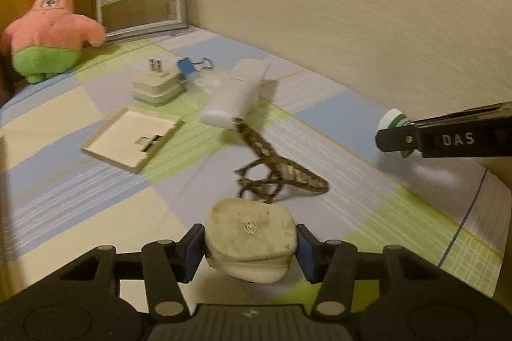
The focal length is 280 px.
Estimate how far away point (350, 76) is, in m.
0.357
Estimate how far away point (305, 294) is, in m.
0.164
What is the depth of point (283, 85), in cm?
36.2
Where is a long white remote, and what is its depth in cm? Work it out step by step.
Position in the image: (236, 94)
Edges: (220, 84), (252, 103)
Apparent size = √((252 - 220)² + (103 - 84)²) = 37 px
Actual size ≈ 3.7 cm
Depth = focal length × actual size / apparent size = 280 × 3.7 / 37 = 28.0 cm
